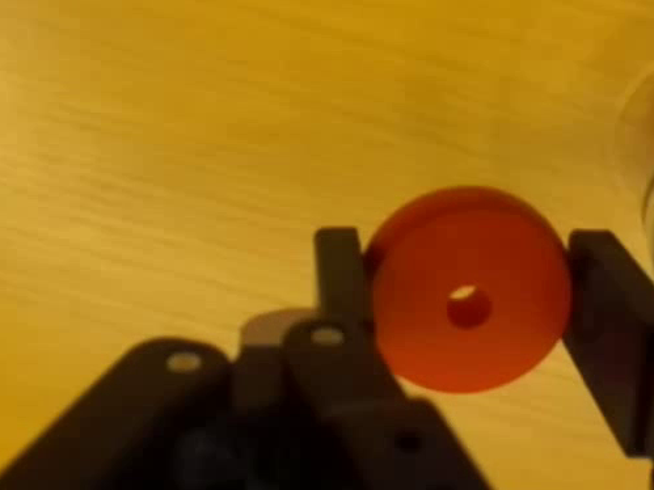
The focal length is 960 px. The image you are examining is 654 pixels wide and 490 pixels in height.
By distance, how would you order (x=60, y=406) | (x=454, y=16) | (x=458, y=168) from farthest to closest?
(x=60, y=406), (x=458, y=168), (x=454, y=16)

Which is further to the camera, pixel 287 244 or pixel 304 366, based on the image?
pixel 287 244

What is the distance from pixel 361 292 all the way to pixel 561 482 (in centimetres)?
27.7

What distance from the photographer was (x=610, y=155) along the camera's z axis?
1.022 feet

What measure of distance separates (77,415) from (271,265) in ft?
0.761

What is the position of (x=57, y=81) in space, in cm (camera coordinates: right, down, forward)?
(-8.7, -5.3, 30.3)

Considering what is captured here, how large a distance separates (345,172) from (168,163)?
0.059 meters

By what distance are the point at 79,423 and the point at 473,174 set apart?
22.7 centimetres

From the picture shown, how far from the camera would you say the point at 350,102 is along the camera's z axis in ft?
0.998

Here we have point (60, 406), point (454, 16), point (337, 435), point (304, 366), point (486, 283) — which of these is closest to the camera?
point (337, 435)

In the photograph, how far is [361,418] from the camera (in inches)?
4.07

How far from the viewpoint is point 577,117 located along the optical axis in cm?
30.5

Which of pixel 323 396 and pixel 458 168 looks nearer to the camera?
pixel 323 396

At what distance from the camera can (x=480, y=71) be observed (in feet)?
0.975

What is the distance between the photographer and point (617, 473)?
38.6 cm

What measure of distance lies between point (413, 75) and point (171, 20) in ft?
0.254

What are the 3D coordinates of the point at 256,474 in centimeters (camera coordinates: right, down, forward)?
(-0.9, 2.8, 12.1)

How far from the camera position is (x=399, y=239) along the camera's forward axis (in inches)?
6.24

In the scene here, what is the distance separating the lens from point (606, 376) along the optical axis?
152mm

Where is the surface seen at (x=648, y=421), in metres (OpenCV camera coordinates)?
(0.045, 0.024, 0.139)

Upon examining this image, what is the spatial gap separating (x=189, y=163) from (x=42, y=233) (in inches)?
2.44

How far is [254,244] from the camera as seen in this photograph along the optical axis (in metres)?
0.336

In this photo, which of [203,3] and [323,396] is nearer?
[323,396]
